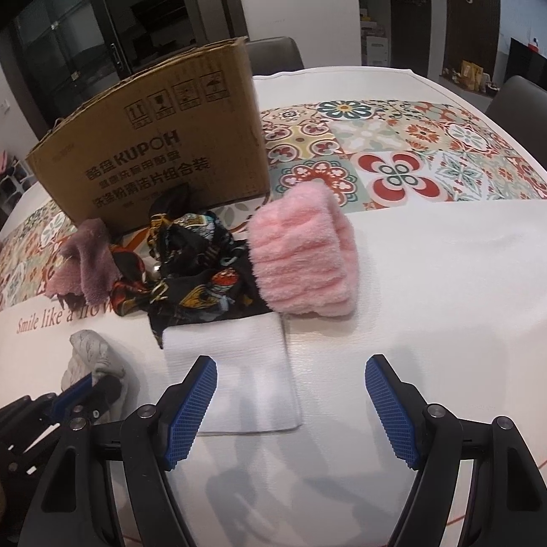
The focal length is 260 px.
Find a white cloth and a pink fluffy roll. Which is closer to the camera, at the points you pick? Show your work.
White cloth: pixel (240, 370), depth ≈ 16.4 cm
Pink fluffy roll: pixel (304, 253), depth ≈ 14.1 cm
Comparison: 14.1 < 16.4
Answer: pink fluffy roll
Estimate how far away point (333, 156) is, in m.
0.274
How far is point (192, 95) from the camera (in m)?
0.143
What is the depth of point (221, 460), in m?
0.141
